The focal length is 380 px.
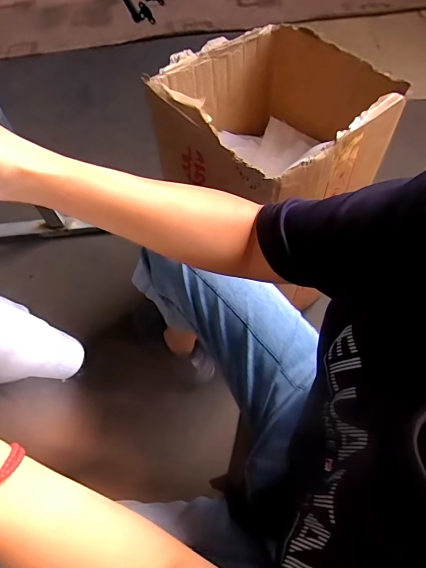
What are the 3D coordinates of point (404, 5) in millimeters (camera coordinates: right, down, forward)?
(829, -1204, 1636)

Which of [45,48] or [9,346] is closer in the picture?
[9,346]

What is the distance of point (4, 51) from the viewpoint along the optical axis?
6.352ft

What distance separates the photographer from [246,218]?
34.5cm

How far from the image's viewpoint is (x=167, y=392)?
2.940 ft

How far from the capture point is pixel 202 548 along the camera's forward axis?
1.328 ft

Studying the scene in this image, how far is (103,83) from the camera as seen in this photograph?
4.967 ft

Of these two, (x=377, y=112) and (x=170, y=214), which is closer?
(x=170, y=214)

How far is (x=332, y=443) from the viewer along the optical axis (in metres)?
0.29

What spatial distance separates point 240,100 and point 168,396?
0.66 meters

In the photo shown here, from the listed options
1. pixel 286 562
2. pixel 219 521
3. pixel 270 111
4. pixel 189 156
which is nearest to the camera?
pixel 286 562

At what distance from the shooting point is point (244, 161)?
0.47m

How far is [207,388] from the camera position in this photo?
93.0 cm

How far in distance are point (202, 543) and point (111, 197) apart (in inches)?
14.63

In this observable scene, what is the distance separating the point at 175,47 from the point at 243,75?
4.345 feet

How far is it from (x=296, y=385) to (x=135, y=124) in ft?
4.29

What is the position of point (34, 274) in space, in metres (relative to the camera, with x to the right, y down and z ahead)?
(-0.509, -0.027, 1.079)

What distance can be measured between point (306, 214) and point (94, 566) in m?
0.29

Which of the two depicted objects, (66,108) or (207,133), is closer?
(207,133)

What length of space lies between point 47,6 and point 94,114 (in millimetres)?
1160

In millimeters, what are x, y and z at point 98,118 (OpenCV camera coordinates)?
(-437, -631, 1443)

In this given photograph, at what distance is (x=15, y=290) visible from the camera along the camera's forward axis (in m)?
1.06

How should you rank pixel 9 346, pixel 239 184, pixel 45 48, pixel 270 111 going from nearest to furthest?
pixel 9 346 < pixel 239 184 < pixel 270 111 < pixel 45 48
